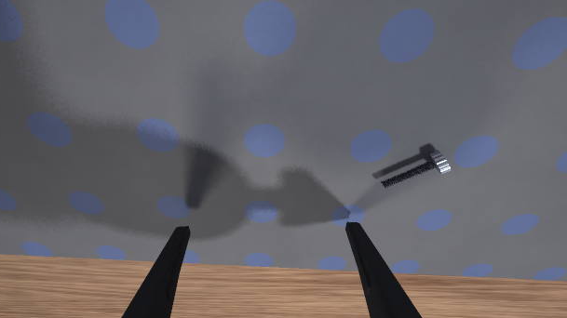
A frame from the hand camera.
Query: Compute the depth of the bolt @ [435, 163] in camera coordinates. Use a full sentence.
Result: In camera coordinates, the bolt @ [435, 163] has a depth of 4 inches.
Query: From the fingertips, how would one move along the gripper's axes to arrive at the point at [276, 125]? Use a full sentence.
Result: To land the fingertips on the point at [276, 125], translate the gripper 0 inches right, 2 inches up and 0 inches forward.
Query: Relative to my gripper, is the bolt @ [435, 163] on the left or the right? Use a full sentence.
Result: To grasp the bolt @ [435, 163], the jaws have to slide right.
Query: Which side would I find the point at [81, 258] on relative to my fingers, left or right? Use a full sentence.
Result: Relative to my fingers, the point at [81, 258] is on my left.
